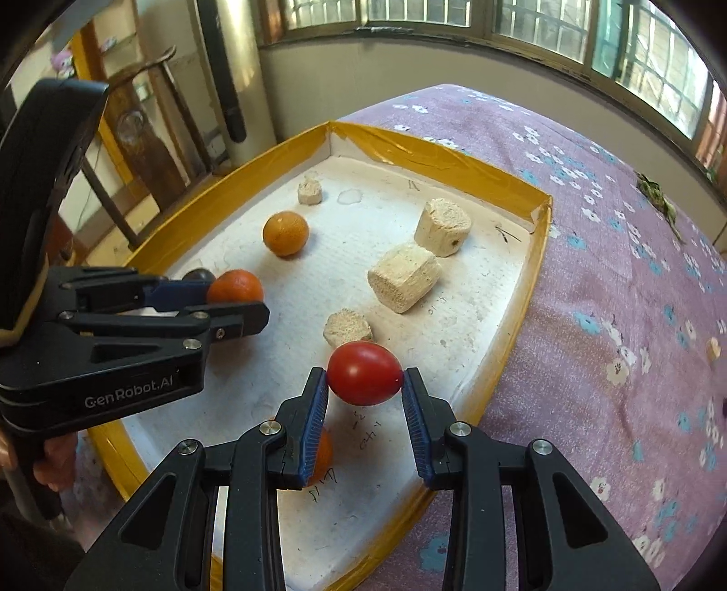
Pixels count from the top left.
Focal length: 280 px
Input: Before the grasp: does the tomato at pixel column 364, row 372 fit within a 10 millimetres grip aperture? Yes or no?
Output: no
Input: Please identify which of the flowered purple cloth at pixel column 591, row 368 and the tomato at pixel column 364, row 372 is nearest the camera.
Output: the tomato
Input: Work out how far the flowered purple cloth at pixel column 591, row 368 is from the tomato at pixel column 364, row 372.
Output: 156 millimetres
